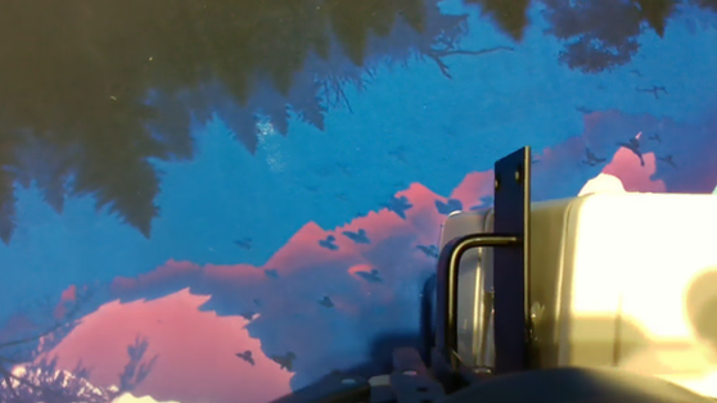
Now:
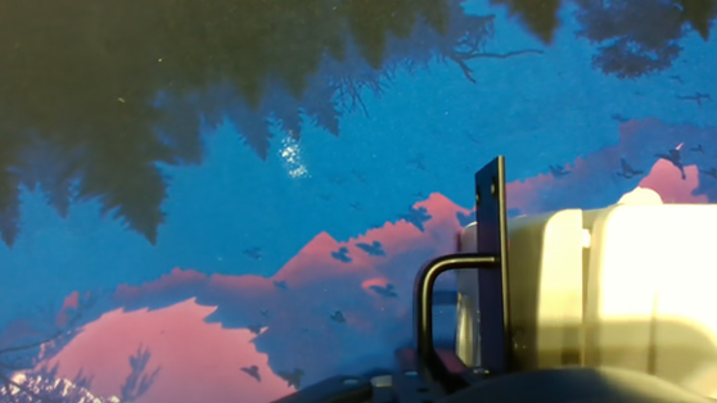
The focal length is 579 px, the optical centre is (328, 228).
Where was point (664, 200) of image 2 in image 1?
[626, 186]
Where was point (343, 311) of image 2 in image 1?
[331, 296]
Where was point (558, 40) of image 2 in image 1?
[527, 37]
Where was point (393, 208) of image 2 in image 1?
[376, 198]
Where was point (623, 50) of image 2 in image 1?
[587, 47]
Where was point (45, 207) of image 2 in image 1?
[40, 203]
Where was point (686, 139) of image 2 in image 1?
[645, 128]
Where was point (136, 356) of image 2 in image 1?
[134, 345]
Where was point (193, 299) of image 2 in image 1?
[187, 289]
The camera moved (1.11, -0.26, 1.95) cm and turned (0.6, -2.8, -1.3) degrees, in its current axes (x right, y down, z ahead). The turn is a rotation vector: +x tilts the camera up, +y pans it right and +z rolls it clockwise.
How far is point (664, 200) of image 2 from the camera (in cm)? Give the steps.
Match in image 1: (626, 186)
Lens distortion: small
Corrected for the turn = (626, 186) rotated by (-0.6, 2.8, 1.3) degrees = (663, 198)
Parallax in y = 198 - 200 = -2 px, too small to triangulate
Depth ~ 36.4 cm
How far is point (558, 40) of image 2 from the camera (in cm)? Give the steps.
Match in image 1: (527, 37)
Lens distortion: small
Corrected for the turn = (527, 37) rotated by (-0.6, 2.8, 1.3) degrees = (563, 45)
Parallax in x = 563 - 558 = 5 px, too small to triangulate
Depth ~ 36.8 cm
